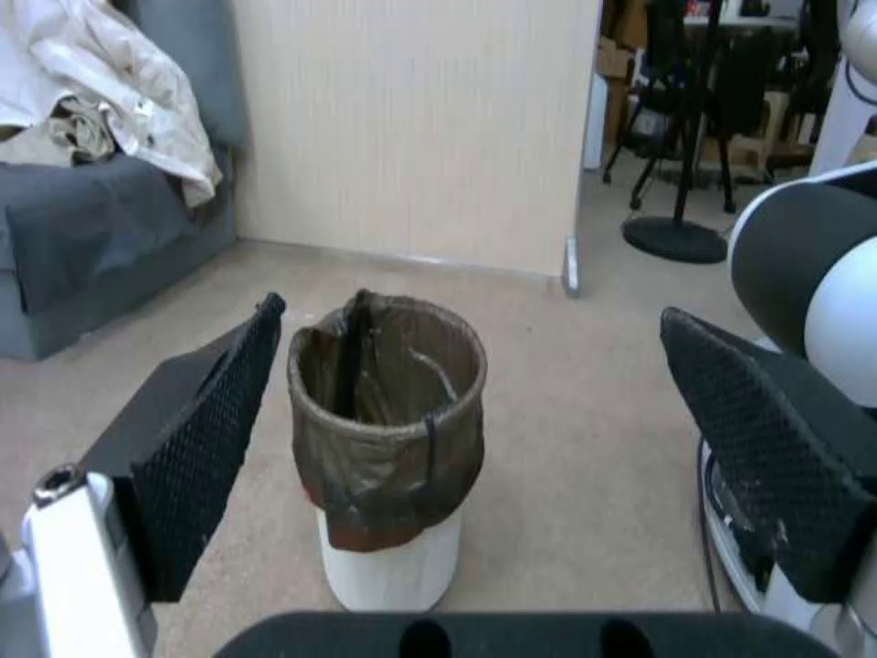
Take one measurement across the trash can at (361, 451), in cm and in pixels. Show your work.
Physical size ~ 23.5 cm
Edge pixels: (293, 451), (483, 451)
Apparent size = 483 - 293 = 190 px
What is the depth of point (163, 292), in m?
1.266
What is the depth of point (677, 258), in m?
1.665
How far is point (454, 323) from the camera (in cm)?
63.6
